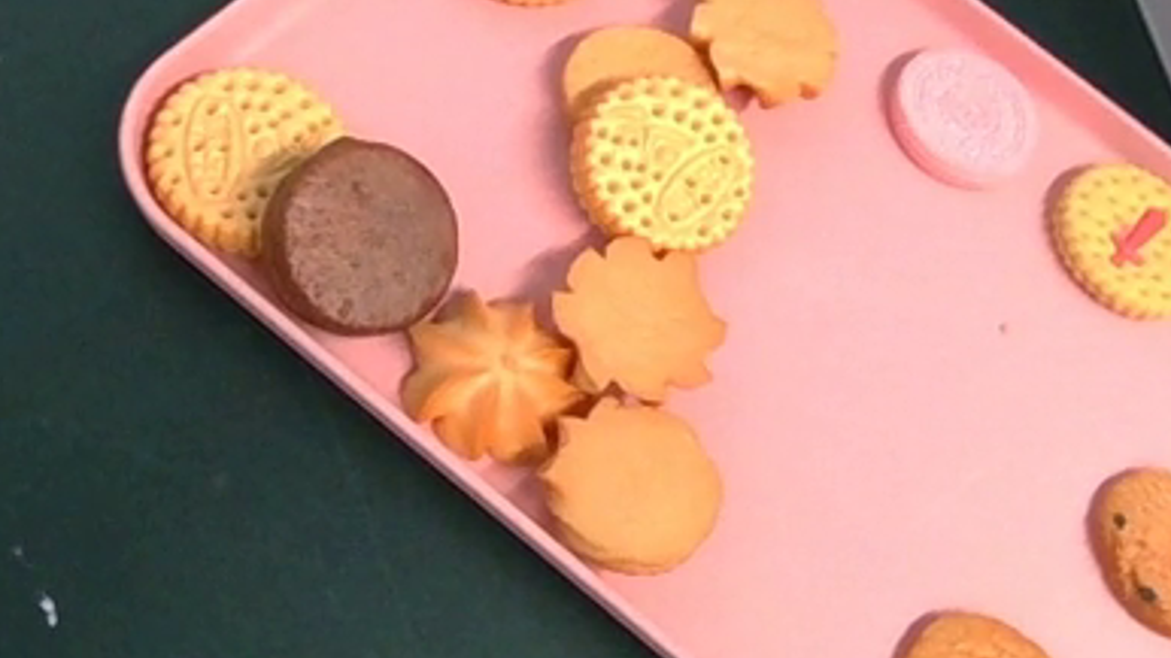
### Suppose the fingers open to 3 inches. Is the dark brown cookie located at <359, 244> too wide to slip between them?
a. No
b. Yes
a. No

### What displacement of the orange cookie located at <762, 25>, in camera-frame left/right, up/down and forward/back, would make it coincide with the pink tray located at <932, 401>?
a. right by 1.6 inches; up by 4.0 inches; back by 1.0 inches
b. left by 1.6 inches; down by 4.0 inches; back by 1.0 inches
c. left by 1.6 inches; up by 4.0 inches; back by 1.0 inches
d. right by 1.6 inches; down by 4.0 inches; back by 1.0 inches
d. right by 1.6 inches; down by 4.0 inches; back by 1.0 inches

### Camera directions only: what left/right, up/down and forward/back move takes the dark brown cookie located at <359, 244> to the orange cookie located at <762, 25>?
a. left by 3.9 inches; up by 2.5 inches; forward by 2.8 inches
b. right by 3.9 inches; down by 2.5 inches; forward by 2.8 inches
c. right by 3.9 inches; up by 2.5 inches; forward by 2.8 inches
d. left by 3.9 inches; down by 2.5 inches; forward by 2.8 inches
c. right by 3.9 inches; up by 2.5 inches; forward by 2.8 inches

